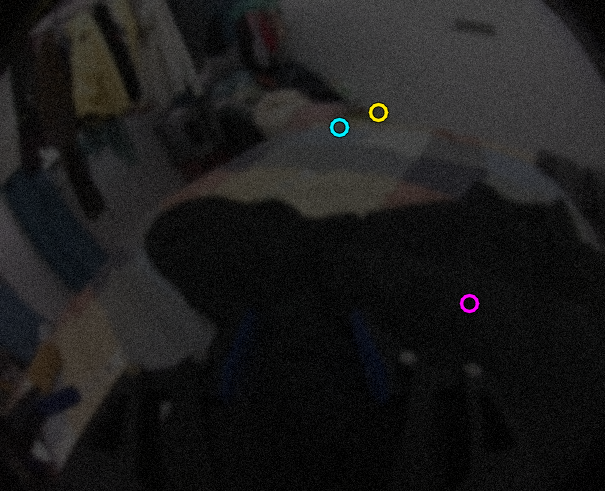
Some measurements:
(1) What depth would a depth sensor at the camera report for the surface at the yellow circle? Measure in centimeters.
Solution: 140.9 cm
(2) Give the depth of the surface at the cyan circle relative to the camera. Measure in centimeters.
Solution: 71.5 cm
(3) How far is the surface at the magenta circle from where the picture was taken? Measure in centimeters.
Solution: 11.8 cm
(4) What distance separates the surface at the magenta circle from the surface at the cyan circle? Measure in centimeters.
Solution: 75.7 cm
